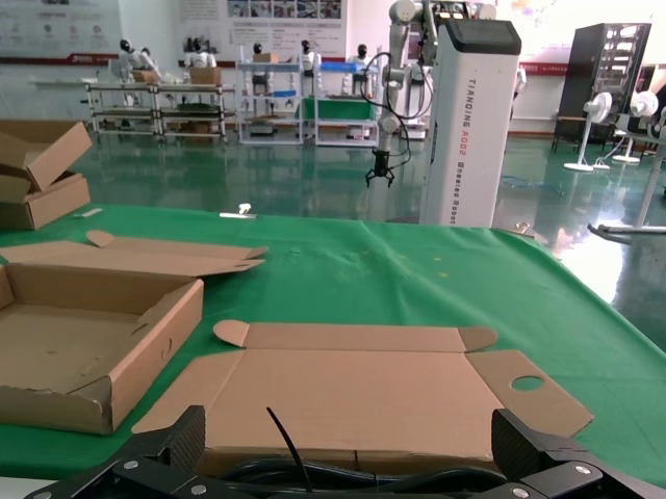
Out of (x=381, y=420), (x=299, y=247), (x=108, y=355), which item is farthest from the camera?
(x=299, y=247)

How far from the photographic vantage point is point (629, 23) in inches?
154.20

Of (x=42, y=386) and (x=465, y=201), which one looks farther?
(x=465, y=201)

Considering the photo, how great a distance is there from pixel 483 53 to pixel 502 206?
71.59 inches

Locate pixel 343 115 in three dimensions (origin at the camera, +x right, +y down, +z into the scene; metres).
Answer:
(0.098, -1.483, 4.462)

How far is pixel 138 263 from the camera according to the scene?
52.0 centimetres

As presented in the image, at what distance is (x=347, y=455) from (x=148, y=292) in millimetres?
315

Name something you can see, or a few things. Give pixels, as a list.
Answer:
- cords [343, 480]

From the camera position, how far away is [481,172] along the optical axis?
153.4cm

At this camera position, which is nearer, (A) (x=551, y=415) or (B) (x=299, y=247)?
(A) (x=551, y=415)

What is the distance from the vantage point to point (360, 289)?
0.56 m

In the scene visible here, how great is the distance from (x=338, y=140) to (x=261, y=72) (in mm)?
1151

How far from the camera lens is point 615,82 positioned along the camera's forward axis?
4.09 m

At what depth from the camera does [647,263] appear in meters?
2.19

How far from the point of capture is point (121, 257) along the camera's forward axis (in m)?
0.56

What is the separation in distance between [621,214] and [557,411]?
3.22 metres

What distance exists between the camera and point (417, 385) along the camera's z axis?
0.36 meters

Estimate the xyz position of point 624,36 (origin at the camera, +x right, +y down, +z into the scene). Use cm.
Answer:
(284.9, -210.8, 396.1)
